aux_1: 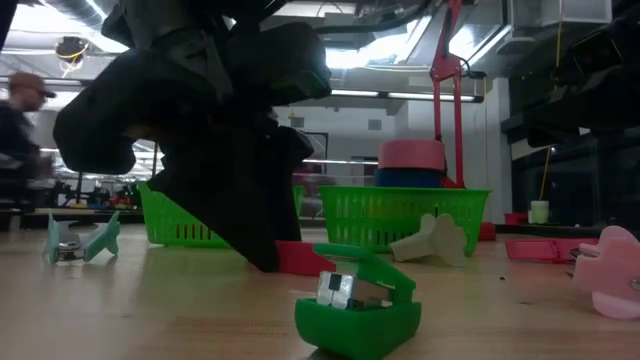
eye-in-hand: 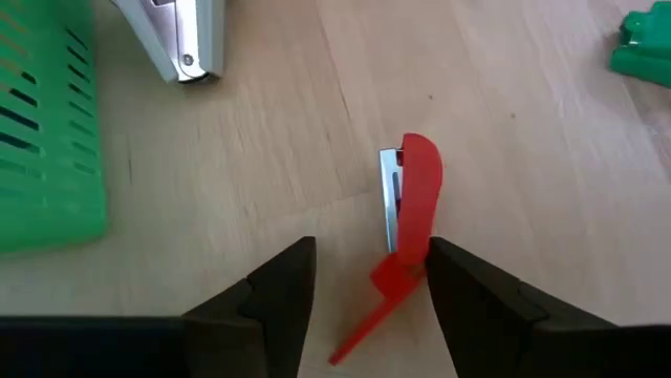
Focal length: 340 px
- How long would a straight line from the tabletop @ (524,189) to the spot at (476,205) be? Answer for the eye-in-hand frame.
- 1.7 centimeters.
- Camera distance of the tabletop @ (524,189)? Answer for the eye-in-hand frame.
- 11.5 centimeters.
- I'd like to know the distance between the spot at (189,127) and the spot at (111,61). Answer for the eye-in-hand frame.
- 4.6 centimeters.
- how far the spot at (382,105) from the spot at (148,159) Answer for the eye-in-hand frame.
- 9.0 centimeters.
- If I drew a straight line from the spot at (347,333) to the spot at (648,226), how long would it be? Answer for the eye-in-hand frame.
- 10.5 centimeters.
